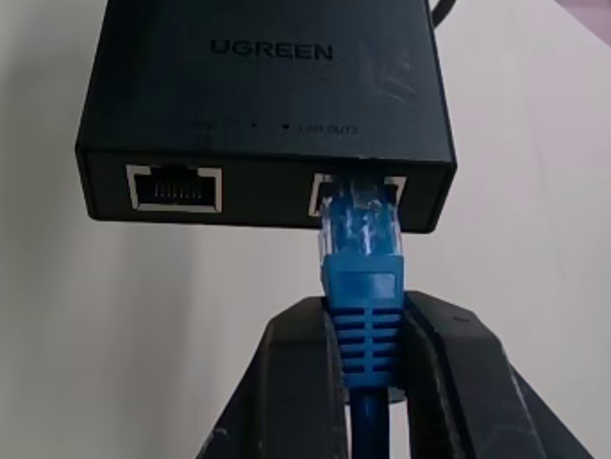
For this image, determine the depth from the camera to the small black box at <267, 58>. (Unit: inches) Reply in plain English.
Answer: The small black box at <267, 58> sits 5.4 in from the camera.
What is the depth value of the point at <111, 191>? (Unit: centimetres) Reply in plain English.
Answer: The range from the camera to the point at <111, 191> is 12.5 cm.
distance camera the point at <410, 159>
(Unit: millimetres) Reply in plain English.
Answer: Seen from the camera, the point at <410, 159> lies at a depth of 124 mm.
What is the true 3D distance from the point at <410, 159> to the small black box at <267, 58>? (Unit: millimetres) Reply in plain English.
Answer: The estimated distance from the small black box at <267, 58> to the point at <410, 159> is 35 mm.
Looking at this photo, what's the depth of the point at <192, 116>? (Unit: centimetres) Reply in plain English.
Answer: The point at <192, 116> lies at roughly 12.4 cm from the camera.
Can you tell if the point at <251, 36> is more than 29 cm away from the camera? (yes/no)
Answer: no
